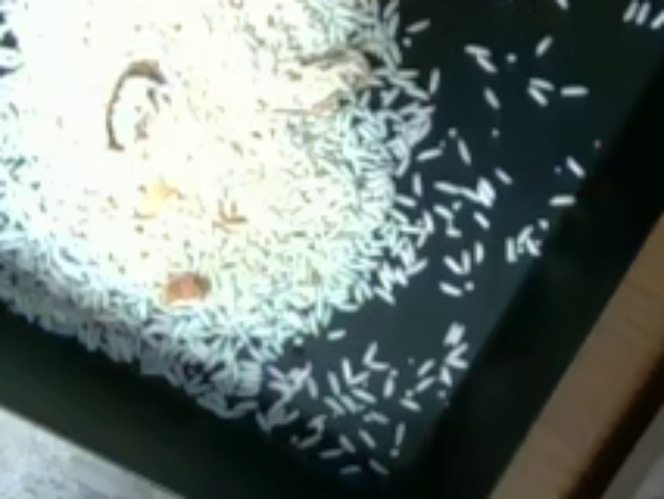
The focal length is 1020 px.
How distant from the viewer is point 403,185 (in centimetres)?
27.2

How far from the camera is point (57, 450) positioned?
0.281m

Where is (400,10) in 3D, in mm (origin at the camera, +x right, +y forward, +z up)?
(19, 266, 63)

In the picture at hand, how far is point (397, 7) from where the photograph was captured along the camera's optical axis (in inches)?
10.47

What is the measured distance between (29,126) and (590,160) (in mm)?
146

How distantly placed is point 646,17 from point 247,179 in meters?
0.117

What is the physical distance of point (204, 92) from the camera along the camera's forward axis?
0.267 metres

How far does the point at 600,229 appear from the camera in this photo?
26.7 centimetres

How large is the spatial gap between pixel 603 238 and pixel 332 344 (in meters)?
0.078

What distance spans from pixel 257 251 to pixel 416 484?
77 millimetres

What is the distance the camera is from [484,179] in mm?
273

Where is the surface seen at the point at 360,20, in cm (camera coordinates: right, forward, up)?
(0.8, 26.6, 6.0)

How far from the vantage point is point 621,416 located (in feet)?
0.936

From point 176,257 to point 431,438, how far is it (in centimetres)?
8.5

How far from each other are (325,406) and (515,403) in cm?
5.2

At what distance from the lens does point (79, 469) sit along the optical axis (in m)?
0.282

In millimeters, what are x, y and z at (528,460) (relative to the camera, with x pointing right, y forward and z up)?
(57, 286, -60)

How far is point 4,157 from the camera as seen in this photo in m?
0.268
